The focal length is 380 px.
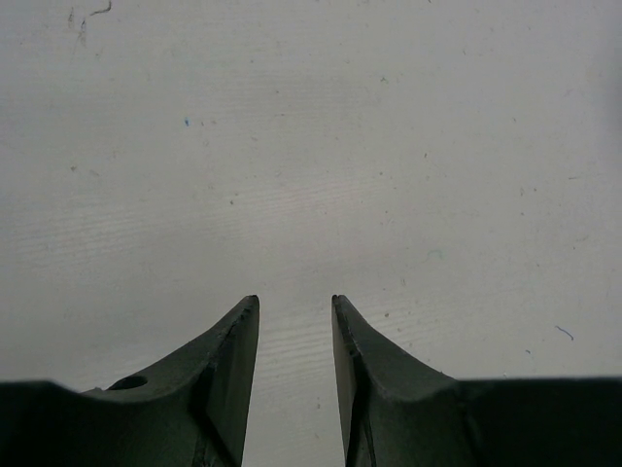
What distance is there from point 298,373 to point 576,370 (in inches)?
10.35

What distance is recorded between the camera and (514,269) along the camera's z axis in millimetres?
331

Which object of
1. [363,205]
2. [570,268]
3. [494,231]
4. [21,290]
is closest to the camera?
[21,290]

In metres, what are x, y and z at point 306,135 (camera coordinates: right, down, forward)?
(-0.008, -0.076, 0.285)

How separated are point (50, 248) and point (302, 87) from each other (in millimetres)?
204

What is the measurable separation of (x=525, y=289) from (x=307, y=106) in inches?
9.63

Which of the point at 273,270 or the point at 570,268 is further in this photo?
the point at 570,268

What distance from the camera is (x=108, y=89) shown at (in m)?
0.249

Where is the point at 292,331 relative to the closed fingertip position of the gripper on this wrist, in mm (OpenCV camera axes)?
(-10, 44, 125)

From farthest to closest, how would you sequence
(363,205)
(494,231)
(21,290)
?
1. (494,231)
2. (363,205)
3. (21,290)

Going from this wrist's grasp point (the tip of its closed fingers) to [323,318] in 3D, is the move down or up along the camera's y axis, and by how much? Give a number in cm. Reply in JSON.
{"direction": "down", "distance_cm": 3.6}

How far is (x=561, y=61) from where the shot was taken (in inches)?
14.21

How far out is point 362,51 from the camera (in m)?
0.303

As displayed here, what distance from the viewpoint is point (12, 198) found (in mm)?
230

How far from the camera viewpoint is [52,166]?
237 mm

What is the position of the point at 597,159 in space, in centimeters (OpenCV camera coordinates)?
(27.4, -7.6, 36.6)

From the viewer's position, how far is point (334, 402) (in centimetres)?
27.9

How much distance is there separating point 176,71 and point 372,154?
155 mm

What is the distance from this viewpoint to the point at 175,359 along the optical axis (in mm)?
85

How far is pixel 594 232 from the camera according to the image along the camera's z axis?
36.0 centimetres

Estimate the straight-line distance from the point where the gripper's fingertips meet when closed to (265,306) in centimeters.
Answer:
12.7

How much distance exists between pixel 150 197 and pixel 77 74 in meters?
0.091

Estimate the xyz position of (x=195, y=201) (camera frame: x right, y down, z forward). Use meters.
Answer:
(-0.083, -0.024, 0.260)

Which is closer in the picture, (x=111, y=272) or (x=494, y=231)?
(x=111, y=272)

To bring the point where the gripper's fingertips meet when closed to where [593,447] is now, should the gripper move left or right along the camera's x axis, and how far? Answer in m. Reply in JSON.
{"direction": "right", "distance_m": 0.030}

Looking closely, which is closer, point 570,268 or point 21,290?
point 21,290

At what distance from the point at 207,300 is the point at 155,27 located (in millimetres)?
191
